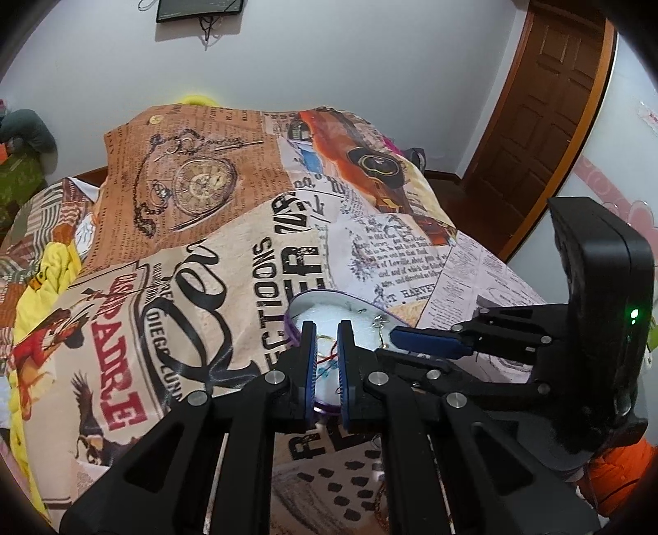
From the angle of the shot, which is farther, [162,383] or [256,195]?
[256,195]

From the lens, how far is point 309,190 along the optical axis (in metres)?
0.362

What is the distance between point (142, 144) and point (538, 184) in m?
2.070

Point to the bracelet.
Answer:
(327, 364)

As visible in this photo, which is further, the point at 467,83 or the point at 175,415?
the point at 467,83

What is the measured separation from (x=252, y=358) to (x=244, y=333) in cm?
2.2

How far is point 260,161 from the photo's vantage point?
0.427m

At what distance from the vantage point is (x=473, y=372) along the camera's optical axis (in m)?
0.189

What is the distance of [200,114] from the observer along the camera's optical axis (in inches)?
19.25

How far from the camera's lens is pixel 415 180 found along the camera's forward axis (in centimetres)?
62.2

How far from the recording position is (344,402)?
0.075 m

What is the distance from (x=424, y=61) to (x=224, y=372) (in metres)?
1.771

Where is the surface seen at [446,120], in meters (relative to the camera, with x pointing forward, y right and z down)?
(1.529, 0.879, -1.084)

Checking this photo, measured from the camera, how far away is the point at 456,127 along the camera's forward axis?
160.3 cm

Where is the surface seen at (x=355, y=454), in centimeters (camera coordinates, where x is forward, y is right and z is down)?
(13.3, 1.7, 12.5)

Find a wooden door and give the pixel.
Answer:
(543,115)

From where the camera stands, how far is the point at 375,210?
426 millimetres

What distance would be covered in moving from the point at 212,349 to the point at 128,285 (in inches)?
6.78
